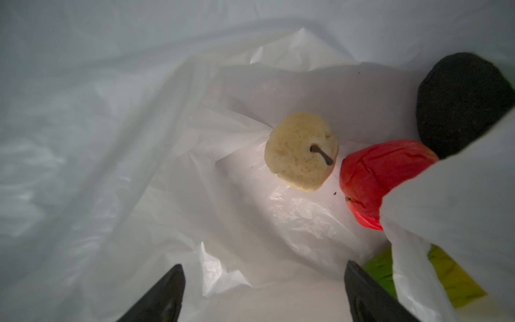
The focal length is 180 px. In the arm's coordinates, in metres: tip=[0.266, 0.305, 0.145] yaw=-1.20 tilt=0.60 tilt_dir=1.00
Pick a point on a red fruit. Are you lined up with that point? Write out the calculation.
Red fruit: at (379, 167)
Where the gripper would land, going straight down: (301, 213)
Error right in the picture ≈ 0.069 m
Error up in the picture ≈ 0.050 m
Picture right, in the arm's axes = (cos(yaw), sin(yaw)) = (cos(-1.20), sin(-1.20)) = (0.362, -0.932)
Picture up, in the arm's axes = (-sin(yaw), cos(yaw)) = (0.932, 0.362)
Move = error right * picture right + error up * picture up = 0.069 * (0.362, -0.932) + 0.050 * (0.932, 0.362) = (0.072, -0.046) m
Target = tip + move = (0.266, 0.305) + (0.072, -0.046) = (0.338, 0.259) m
Distance to move = sqrt(0.072^2 + (-0.046)^2) = 0.085 m
Lined up (within 0.02 m)? 0.085 >= 0.02, so no
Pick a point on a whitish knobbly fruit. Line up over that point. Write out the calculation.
Whitish knobbly fruit: at (301, 149)
Where the gripper would land, going straight down: (301, 213)
Error right in the picture ≈ 0.013 m
Error up in the picture ≈ 0.064 m
Picture right, in the arm's axes = (cos(yaw), sin(yaw)) = (cos(-1.20), sin(-1.20)) = (0.362, -0.932)
Picture up, in the arm's axes = (-sin(yaw), cos(yaw)) = (0.932, 0.362)
Move = error right * picture right + error up * picture up = 0.013 * (0.362, -0.932) + 0.064 * (0.932, 0.362) = (0.064, 0.011) m
Target = tip + move = (0.266, 0.305) + (0.064, 0.011) = (0.330, 0.316) m
Distance to move = sqrt(0.064^2 + 0.011^2) = 0.065 m
Lined up before the move (within 0.02 m)? 0.065 >= 0.02, so no
